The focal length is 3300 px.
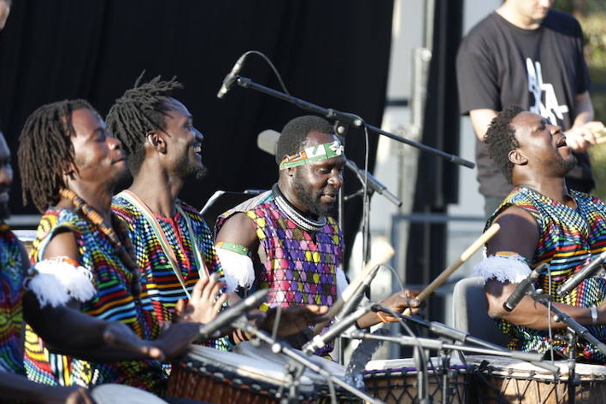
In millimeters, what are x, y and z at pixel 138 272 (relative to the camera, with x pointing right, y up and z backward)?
(-505, -216, -10154)

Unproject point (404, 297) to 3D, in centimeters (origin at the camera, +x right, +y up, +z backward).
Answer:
(32, -30, -1050)

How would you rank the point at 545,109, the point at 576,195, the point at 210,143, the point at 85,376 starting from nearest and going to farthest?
the point at 85,376 < the point at 576,195 < the point at 545,109 < the point at 210,143

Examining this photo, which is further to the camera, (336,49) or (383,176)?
(383,176)

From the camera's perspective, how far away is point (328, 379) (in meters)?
8.52

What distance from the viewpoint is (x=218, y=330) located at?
8.92m

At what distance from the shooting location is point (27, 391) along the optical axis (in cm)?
843

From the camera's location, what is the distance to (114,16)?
1815 cm

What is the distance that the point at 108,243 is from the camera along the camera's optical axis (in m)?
9.85

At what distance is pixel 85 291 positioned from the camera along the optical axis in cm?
937

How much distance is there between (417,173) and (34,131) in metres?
12.5

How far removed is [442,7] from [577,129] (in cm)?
742

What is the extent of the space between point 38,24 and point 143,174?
22.4ft

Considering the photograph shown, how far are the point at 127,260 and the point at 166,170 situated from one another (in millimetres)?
1003

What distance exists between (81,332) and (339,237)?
3403mm

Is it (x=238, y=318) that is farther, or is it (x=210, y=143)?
(x=210, y=143)

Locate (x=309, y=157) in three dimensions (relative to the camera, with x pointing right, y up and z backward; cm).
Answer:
(2, 16, -1181)

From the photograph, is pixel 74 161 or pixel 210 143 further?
pixel 210 143

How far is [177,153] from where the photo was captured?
35.9 feet

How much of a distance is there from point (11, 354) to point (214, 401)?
112cm

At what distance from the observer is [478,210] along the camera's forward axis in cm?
2586

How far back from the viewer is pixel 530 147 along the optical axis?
12.4 m

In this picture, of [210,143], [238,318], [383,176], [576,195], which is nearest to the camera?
[238,318]
